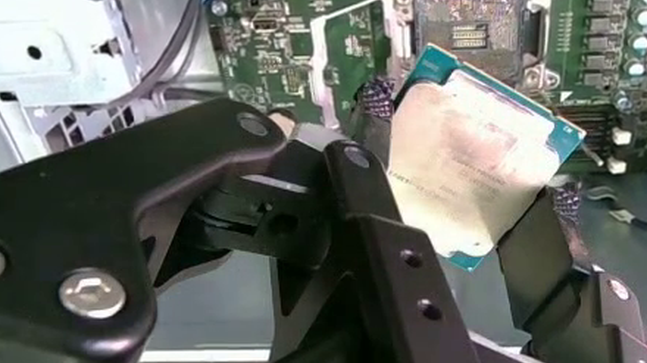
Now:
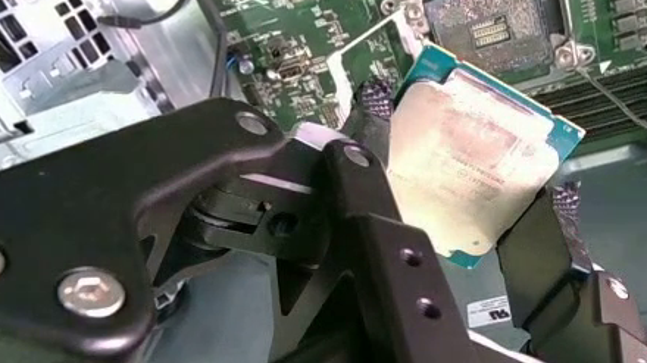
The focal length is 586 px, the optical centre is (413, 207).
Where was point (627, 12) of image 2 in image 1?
[597, 51]
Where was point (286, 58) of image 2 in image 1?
[262, 9]
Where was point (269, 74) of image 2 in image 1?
[242, 21]
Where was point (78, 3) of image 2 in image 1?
out of view
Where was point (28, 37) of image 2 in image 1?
out of view
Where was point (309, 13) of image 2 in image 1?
out of view
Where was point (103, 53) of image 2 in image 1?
out of view
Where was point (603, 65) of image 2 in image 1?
[564, 94]
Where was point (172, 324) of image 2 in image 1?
hidden
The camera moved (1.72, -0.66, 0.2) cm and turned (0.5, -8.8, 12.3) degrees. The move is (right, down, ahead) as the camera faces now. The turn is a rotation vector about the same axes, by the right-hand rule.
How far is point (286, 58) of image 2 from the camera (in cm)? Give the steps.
Match in image 1: (262, 9)
Lens distortion: small
Without the rotation = (262, 9) rotated by (-0.5, 8.8, -12.3) degrees = (318, 47)
Shift in x = 318 - 286 = 32 px
Pixels from centre = 318 - 413 = -95 px
Depth = (focal length * move right - pixels from centre * move ahead) / shift = (586 * 1.72 - (-95) * 0.2) / 32 = (1007.92 - (-19)) / 32 = 1026.92 / 32 = 32.1 cm
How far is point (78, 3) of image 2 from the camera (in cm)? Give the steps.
Match in image 1: out of view, so can't triangulate
Estimated depth ~ 30.9 cm
